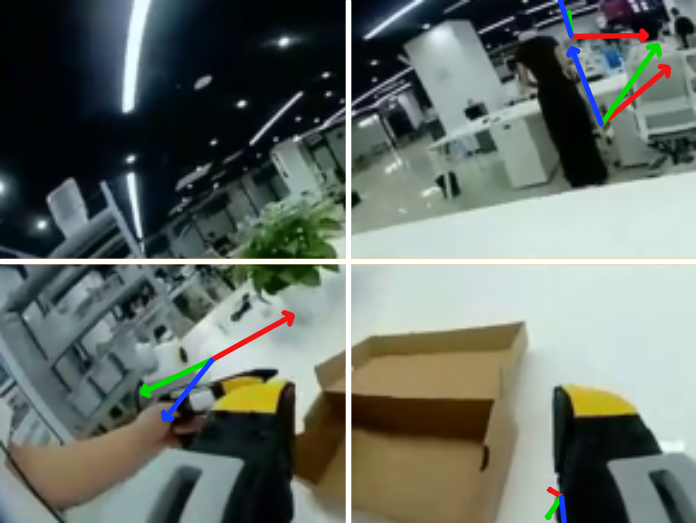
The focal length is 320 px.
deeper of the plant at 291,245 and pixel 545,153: pixel 545,153
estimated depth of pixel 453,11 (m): 3.9
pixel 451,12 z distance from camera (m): 3.9
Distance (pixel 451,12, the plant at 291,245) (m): 5.4
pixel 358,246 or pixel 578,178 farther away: pixel 578,178
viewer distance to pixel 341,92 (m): 5.3
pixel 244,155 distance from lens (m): 5.6
